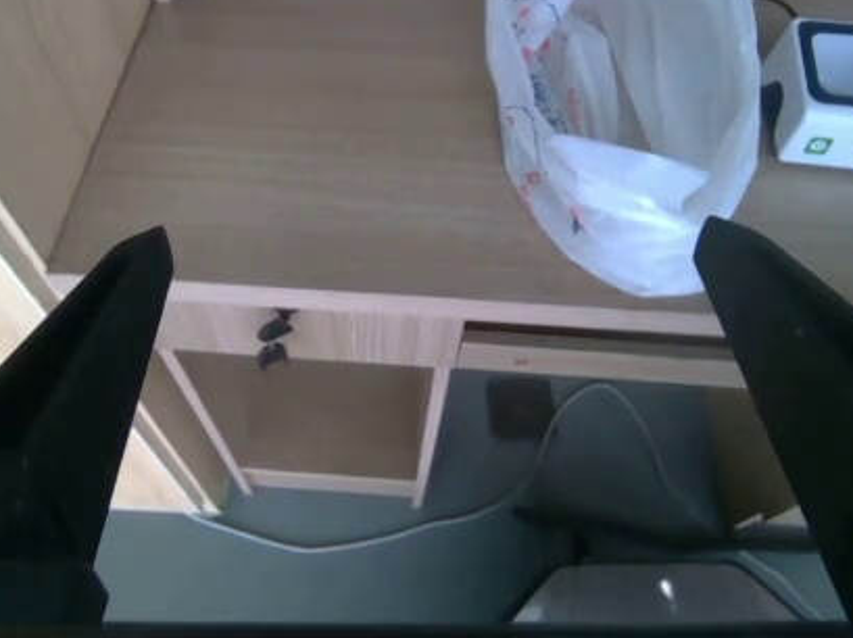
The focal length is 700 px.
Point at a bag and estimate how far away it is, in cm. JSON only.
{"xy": [624, 63], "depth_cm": 61.3}
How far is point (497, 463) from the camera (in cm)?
117.1
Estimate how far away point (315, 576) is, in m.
1.08
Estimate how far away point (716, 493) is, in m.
1.14
